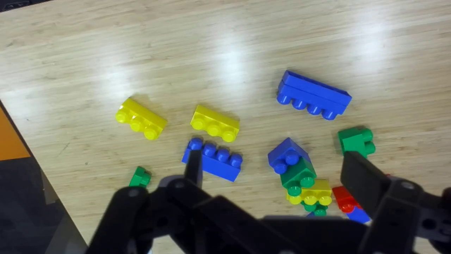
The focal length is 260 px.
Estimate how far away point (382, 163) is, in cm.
59.4
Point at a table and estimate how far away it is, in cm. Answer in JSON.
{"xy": [169, 49], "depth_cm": 49.5}
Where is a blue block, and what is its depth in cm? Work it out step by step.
Location: (314, 91)
Opposite edges: (278, 84), (345, 109)
Size in the image = √((345 - 278)² + (109 - 84)²) = 72 px
Physical size ≈ 13.6 cm
Distance from the camera = focal length · physical size / size in the image = 260 · 13.6 / 72 = 49.1 cm
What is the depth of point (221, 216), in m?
0.087
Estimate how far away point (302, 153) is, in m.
0.546
